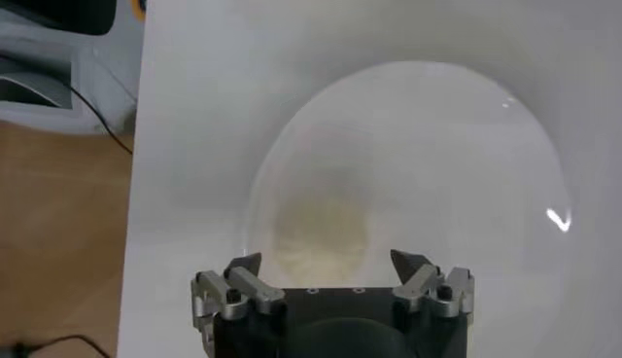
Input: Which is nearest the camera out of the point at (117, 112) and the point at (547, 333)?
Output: The point at (547, 333).
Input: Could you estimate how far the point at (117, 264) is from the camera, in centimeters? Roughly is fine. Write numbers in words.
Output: Ninety-eight centimetres.
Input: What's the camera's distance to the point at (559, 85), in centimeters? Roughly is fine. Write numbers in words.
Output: Thirty-two centimetres.
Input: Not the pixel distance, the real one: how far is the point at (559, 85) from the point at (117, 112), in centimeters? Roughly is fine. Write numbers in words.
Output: Eighty-three centimetres.
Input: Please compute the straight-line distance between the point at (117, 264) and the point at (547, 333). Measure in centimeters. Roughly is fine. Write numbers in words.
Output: One hundred eight centimetres.
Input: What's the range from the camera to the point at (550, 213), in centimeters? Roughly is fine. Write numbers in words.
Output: Thirty-one centimetres.
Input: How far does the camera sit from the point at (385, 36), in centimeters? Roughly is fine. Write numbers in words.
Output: Twenty-nine centimetres.
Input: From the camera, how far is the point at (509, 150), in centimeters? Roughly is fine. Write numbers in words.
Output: Thirty centimetres.
